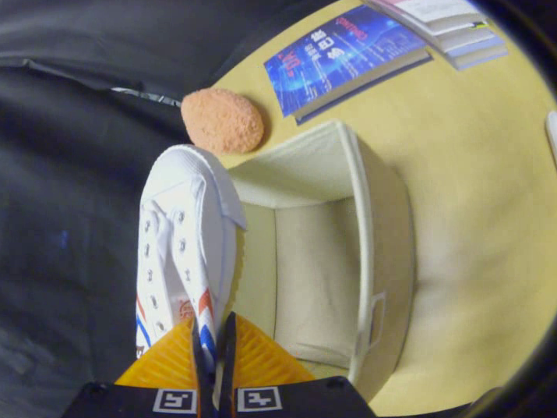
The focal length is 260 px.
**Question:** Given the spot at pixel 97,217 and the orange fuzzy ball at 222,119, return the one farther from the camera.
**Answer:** spot at pixel 97,217

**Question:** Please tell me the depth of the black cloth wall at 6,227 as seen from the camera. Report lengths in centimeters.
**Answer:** 32.4

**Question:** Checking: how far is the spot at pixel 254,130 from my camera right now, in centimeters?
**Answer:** 41.6

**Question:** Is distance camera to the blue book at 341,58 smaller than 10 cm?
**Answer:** No

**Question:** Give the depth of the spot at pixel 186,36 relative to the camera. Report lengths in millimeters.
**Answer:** 504

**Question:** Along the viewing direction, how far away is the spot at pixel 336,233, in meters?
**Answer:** 0.316

